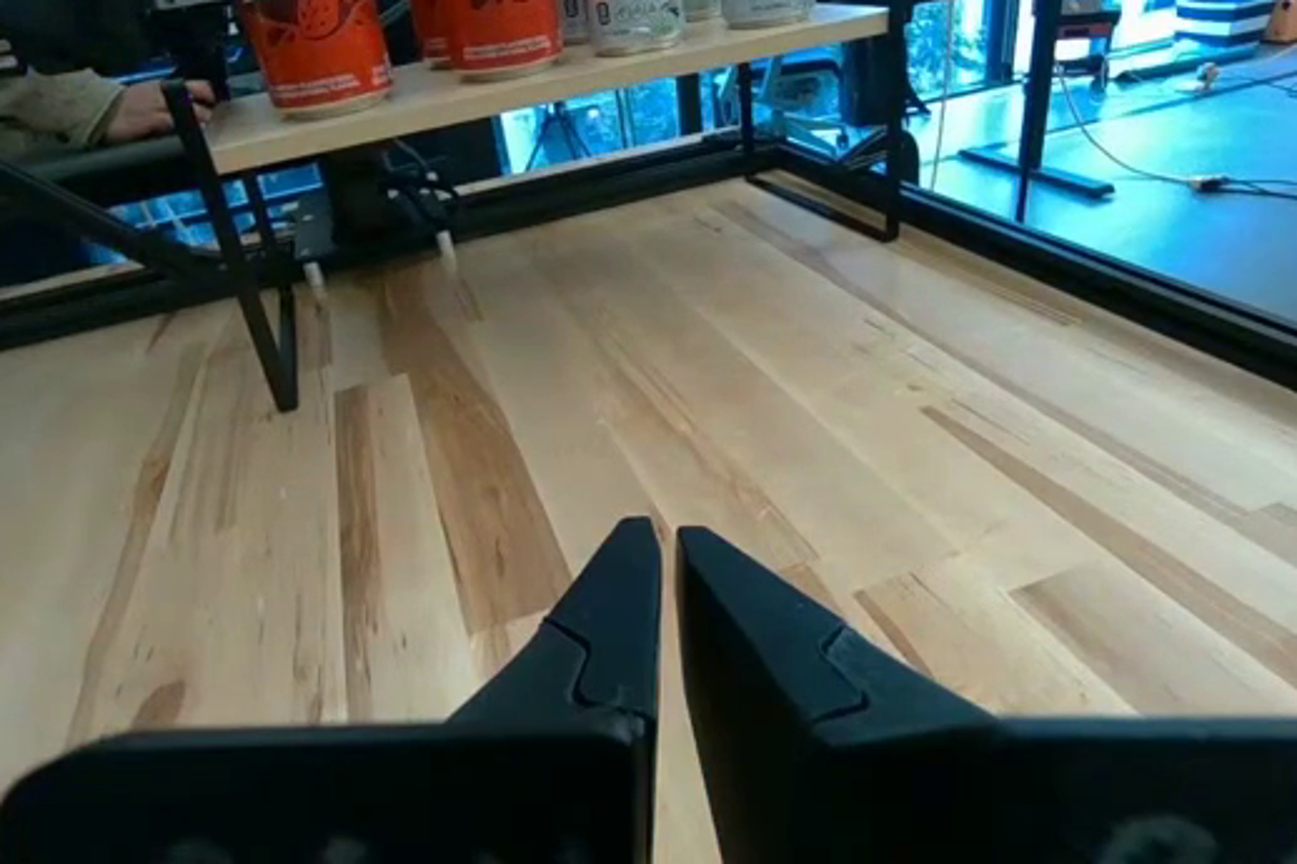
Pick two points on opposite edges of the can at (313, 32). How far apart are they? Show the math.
Real span ~ 6.4 cm
Edge pixels: (253, 47), (377, 18)
Apparent span = sqrt((377 - 253)**2 + (47 - 18)**2) = 127 px
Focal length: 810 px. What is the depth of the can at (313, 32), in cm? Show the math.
Depth = focal length * real span / apparent span = 810 * 6.4 / 127 = 40.8 cm
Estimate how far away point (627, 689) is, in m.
0.063
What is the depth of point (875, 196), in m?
0.607
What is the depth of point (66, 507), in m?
0.408
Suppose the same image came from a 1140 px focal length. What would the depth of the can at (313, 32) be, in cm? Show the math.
Depth = focal length * real span / apparent span = 1140 * 6.4 / 127 = 57.4 cm
